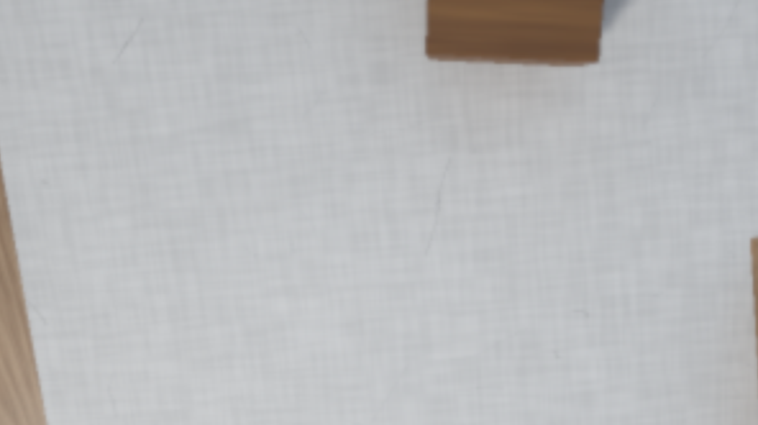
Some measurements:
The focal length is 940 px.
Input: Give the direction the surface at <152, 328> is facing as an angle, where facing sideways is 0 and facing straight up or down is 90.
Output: 90°
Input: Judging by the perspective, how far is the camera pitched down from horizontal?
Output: 82°
